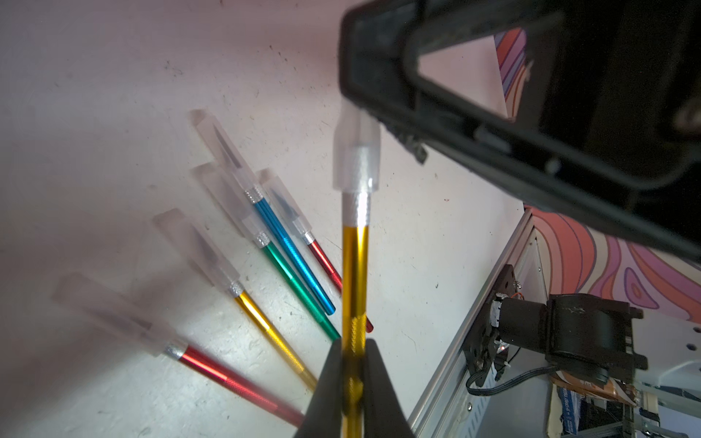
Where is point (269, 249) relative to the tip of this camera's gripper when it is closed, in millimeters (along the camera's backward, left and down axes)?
(-57, 51, -30)

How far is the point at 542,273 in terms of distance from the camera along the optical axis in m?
0.593

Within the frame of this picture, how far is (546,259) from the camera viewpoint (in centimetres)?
58.2

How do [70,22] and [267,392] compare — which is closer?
[70,22]

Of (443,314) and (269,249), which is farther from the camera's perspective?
(443,314)

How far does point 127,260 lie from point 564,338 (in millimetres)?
410

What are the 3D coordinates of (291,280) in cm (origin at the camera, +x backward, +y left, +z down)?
(-16.0, 3.9, 4.0)

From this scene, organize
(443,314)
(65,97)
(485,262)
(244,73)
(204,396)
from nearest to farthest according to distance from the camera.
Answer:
(65,97), (204,396), (244,73), (443,314), (485,262)

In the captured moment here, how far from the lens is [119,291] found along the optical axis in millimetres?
110

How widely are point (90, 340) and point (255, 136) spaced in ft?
0.392

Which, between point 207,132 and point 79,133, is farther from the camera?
point 207,132

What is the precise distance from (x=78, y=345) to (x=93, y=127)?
0.086 m

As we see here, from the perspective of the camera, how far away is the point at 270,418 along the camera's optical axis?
0.497 ft

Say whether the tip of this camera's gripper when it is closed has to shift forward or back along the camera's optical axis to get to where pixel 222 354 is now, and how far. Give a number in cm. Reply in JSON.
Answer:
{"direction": "forward", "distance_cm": 4.0}

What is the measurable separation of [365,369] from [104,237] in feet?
0.401

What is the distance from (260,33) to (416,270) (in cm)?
23.1

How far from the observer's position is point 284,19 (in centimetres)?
16.9

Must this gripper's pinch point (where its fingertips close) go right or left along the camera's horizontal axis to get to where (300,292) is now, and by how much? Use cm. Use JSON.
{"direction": "left", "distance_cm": 3.4}

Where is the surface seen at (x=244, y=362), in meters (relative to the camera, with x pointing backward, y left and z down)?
(-0.143, 0.063, 0.081)

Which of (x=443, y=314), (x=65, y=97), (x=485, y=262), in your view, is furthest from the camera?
(x=485, y=262)

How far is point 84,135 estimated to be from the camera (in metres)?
0.104

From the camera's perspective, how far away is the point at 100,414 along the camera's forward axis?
0.342 ft

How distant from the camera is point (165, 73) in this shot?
0.124m

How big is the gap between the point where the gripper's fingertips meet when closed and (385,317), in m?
0.138

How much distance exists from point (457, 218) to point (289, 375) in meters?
0.262

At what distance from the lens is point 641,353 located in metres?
0.249

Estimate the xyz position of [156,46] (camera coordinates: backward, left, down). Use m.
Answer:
(-0.122, 0.097, -0.079)
